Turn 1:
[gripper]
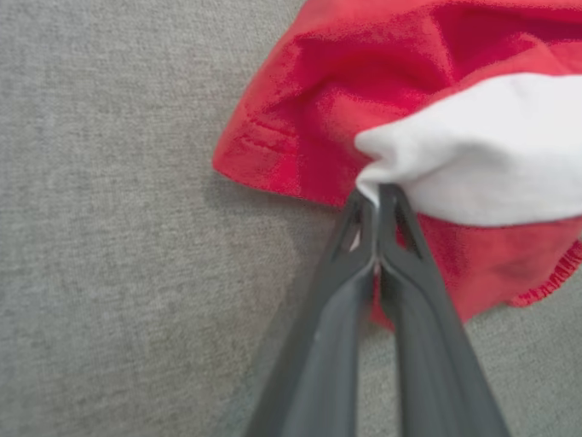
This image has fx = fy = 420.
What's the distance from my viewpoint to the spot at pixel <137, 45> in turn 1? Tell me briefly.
Around 135 mm.
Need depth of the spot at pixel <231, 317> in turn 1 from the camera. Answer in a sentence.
It's about 117 mm away.
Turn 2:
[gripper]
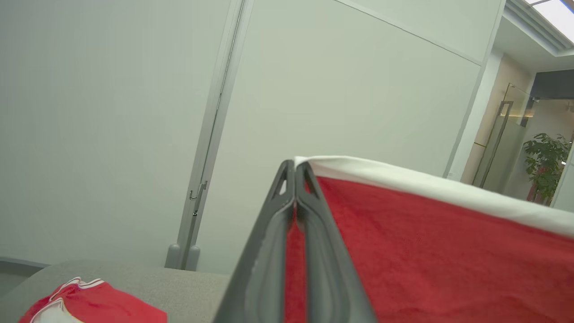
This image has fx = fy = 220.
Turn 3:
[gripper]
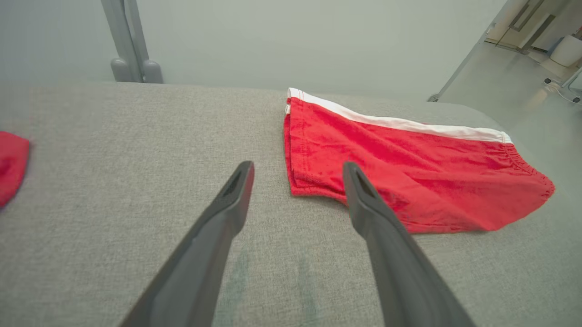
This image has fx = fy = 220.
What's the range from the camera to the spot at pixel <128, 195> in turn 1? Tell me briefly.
117 mm from the camera.
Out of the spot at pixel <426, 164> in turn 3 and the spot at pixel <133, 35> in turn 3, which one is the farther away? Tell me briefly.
The spot at pixel <133, 35> in turn 3, I'd say.
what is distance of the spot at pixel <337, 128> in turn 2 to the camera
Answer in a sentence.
Its depth is about 779 mm.
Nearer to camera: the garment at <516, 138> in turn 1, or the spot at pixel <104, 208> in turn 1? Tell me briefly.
Going with the garment at <516, 138> in turn 1.
